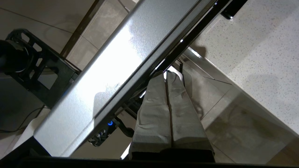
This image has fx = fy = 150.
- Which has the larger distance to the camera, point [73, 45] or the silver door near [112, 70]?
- Point [73, 45]
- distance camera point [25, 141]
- 19.0cm
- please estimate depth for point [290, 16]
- 31.8cm
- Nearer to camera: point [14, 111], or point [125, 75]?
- Point [125, 75]
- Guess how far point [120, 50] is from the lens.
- 9.1cm
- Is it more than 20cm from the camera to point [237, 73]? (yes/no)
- Yes
